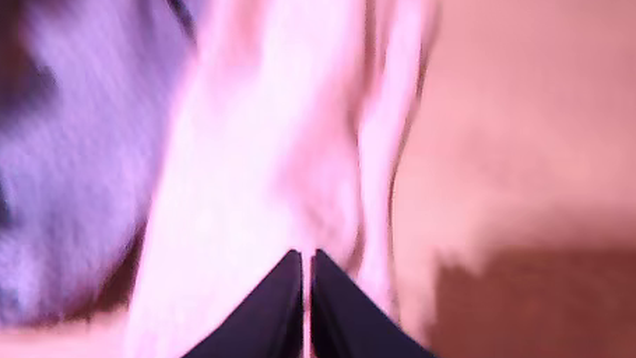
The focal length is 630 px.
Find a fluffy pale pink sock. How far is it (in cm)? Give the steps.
Pixel: (304, 84)
Opposite edges: (166, 158), (389, 201)
Span in pixels = sqrt((389 - 166)**2 + (201 - 158)**2) = 227 px
Real span ~ 9.7 cm
Depth = focal length * real span / span in pixels = 630 * 9.7 / 227 = 26.9 cm
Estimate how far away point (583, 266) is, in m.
0.26
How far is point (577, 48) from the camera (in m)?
0.29
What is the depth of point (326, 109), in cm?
25.7
